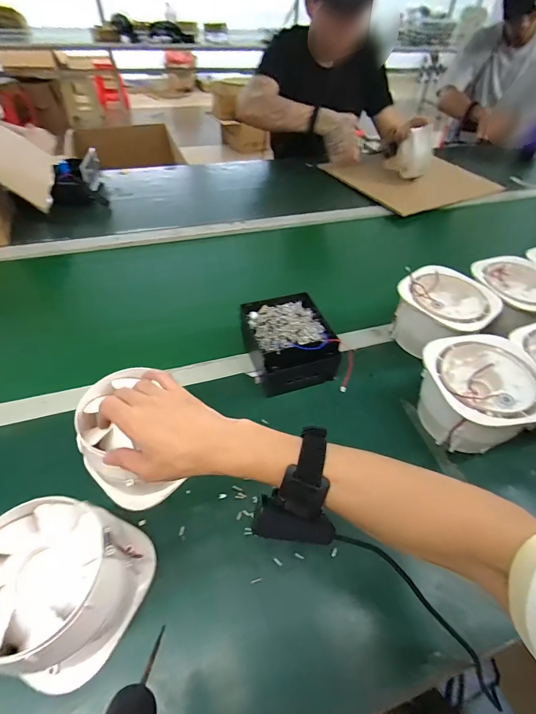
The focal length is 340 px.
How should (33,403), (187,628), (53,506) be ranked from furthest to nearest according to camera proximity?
(33,403) > (187,628) > (53,506)

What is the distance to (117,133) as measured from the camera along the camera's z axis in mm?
1518

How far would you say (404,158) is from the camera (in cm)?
109.4

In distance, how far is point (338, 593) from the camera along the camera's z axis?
1.183 ft

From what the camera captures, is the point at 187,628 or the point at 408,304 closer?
the point at 187,628

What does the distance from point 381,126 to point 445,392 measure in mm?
1485

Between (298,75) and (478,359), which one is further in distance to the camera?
(298,75)

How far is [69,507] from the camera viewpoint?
12.21 inches

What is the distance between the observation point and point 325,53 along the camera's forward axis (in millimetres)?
1177

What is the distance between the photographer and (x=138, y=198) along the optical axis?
3.161 feet

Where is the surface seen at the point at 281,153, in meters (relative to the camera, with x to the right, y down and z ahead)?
(0.055, -0.818, 1.362)

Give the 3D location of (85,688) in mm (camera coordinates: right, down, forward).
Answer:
(-165, 300, 307)

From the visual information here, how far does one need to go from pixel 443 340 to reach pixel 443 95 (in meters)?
1.783

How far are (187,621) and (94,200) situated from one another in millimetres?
1001

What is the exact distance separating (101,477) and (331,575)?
0.282 meters

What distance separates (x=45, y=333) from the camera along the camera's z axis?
98.0 cm

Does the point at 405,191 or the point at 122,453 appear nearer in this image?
the point at 122,453

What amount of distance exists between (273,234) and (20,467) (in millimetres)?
1564

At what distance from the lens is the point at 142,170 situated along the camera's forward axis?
1073 millimetres

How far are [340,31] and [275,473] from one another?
57.02 inches

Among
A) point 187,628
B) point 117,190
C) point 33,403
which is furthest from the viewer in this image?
point 117,190

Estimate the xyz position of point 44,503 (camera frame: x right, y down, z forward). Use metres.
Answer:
(-0.206, 0.135, 0.312)

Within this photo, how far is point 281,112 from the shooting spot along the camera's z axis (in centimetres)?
105.8
